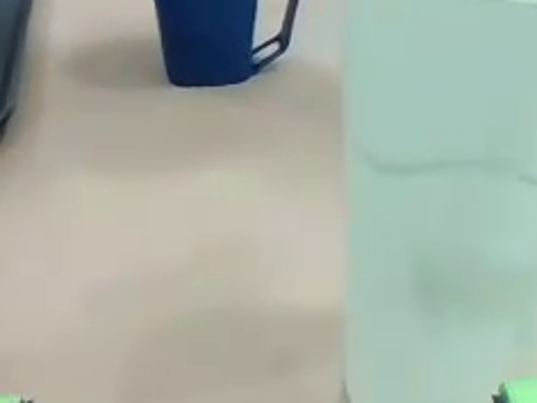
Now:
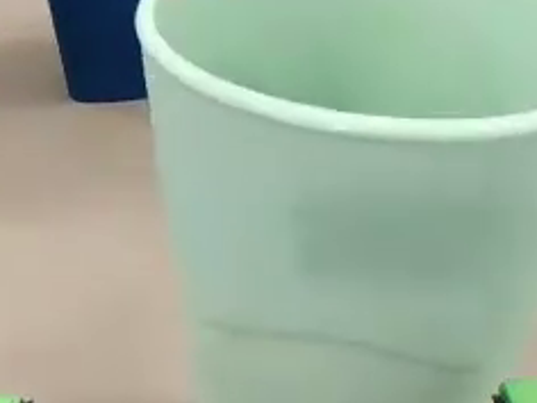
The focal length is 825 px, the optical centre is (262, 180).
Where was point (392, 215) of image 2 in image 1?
[526, 57]
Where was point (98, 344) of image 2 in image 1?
[229, 265]
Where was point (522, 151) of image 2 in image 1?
out of view
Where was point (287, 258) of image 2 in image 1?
[454, 95]
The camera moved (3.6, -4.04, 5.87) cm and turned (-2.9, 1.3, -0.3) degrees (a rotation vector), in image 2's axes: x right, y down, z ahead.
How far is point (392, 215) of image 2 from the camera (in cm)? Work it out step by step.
Match in image 1: (526, 57)
Lens distortion: too large to triangulate
Estimated depth ≈ 11.5 cm
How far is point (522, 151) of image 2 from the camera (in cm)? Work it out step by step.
Match in image 1: out of view, so can't triangulate
Estimated depth ≈ 11.2 cm
